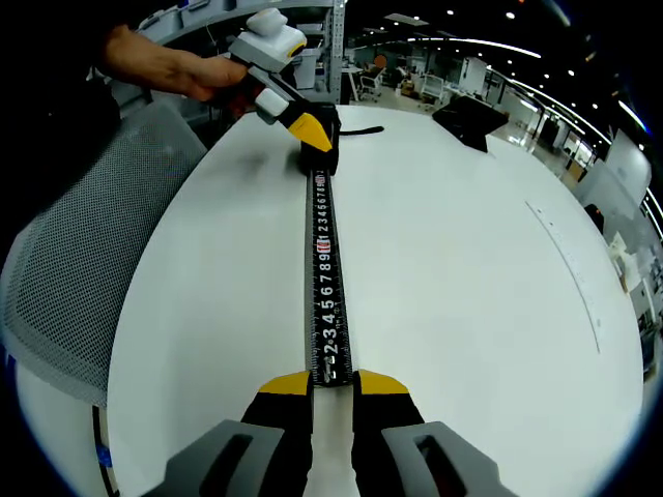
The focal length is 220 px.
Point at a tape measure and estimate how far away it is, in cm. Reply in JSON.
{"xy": [329, 337], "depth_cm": 12.4}
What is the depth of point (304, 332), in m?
0.138
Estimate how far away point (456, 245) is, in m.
0.192
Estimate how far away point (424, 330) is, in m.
0.142
